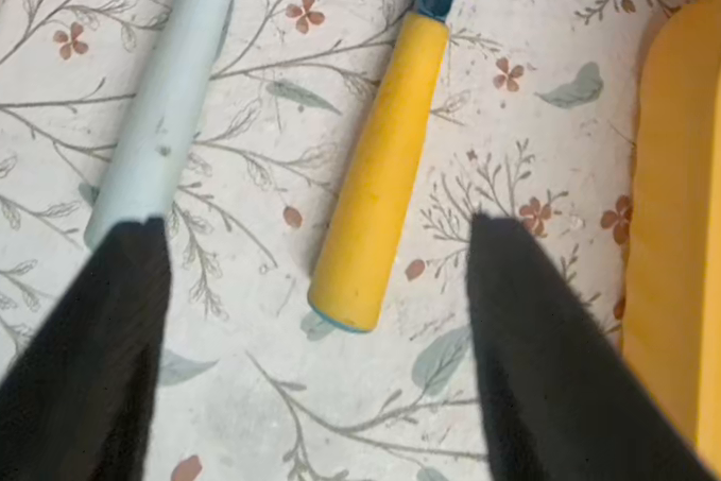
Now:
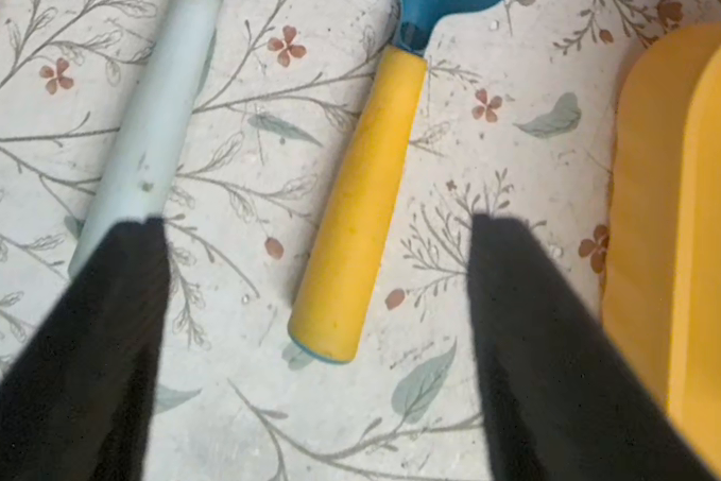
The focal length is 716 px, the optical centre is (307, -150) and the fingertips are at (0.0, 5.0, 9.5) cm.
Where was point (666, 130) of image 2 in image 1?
[692, 98]
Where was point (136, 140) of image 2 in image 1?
[152, 106]
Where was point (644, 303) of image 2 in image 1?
[669, 274]
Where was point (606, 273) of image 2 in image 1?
[630, 244]
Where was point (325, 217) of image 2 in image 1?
[345, 185]
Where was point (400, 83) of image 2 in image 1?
[421, 50]
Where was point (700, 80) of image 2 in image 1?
out of view
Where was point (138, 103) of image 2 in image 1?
[154, 70]
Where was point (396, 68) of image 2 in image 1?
[417, 35]
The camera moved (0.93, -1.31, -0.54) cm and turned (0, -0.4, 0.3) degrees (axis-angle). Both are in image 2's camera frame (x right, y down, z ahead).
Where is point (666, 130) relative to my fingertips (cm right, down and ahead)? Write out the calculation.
In image 1: (692, 98)
Lens distortion: small
With the camera's turn undone = (692, 98) rotated by (0, 0.4, -0.3) degrees = (700, 97)
Parallax in x = 700 − 666 = 34 px
Pixels from centre = 700 − 307 = 393 px
Depth = (focal length × move right − pixels from centre × move ahead) / parallax = (716 × 0.93 − 393 × (-0.54)) / 34 = (665.88 − (-212.22)) / 34 = 878.1 / 34 = 25.8 cm
Right of the camera ≈ 13.0 cm
Down from the camera ≈ 9.4 cm
From the fingertips = (right, down, depth) − fingertips = (13.0, 9.4, 25.8) − (0.0, 5.0, 9.5) = (13.0, 4.4, 16.3) cm
Between the fingers? no
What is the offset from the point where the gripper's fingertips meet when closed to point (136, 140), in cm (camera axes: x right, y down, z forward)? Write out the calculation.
In image 1: (152, 106)
Lens distortion: small, but non-square pixels can throw off triangulation
Depth by eye ≈ 24.6 cm
Right of the camera ≈ -5.9 cm
Down from the camera ≈ 9.3 cm
From the fingertips = (right, down, depth) − fingertips = (-5.9, 9.3, 24.6) − (0.0, 5.0, 9.5) = (-5.9, 4.3, 15.1) cm
Between the fingers? no
